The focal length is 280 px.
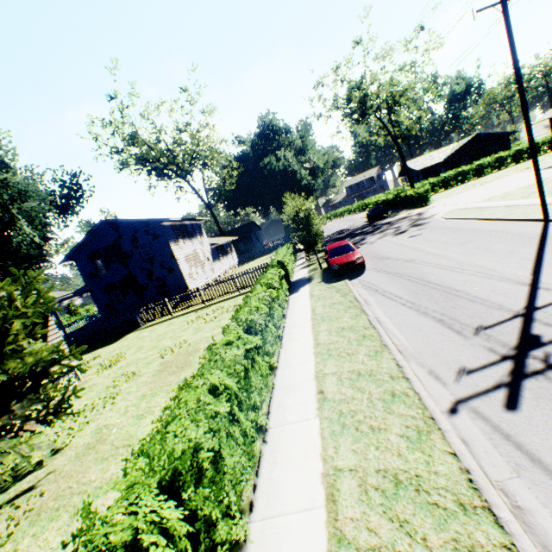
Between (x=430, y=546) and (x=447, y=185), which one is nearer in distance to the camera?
(x=430, y=546)

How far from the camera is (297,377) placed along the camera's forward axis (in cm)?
721

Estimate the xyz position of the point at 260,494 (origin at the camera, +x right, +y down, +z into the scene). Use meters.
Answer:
(-0.24, 3.46, 4.37)

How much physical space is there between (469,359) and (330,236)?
33.9 metres

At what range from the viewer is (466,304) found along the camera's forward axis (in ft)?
25.8

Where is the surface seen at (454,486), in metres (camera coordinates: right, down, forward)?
(2.26, 2.66, 3.50)

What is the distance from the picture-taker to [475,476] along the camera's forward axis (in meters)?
3.51

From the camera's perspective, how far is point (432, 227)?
19734 mm

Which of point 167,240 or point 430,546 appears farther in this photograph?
point 167,240

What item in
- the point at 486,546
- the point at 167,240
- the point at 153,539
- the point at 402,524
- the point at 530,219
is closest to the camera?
the point at 153,539

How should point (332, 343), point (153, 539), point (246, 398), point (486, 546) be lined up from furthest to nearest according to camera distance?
point (332, 343) → point (246, 398) → point (486, 546) → point (153, 539)

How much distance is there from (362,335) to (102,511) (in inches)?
279

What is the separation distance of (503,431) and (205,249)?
3309 cm

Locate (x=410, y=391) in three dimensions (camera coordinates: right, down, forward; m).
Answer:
(2.58, 2.21, 5.31)

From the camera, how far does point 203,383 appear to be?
17.5 feet

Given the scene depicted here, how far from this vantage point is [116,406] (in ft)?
32.2

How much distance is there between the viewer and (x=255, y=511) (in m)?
4.12

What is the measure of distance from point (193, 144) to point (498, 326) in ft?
157

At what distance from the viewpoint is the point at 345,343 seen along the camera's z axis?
7.98m

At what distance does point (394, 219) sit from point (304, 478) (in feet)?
103

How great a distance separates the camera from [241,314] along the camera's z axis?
8898mm

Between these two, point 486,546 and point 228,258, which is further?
point 228,258

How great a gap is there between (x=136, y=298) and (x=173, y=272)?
4.96 m
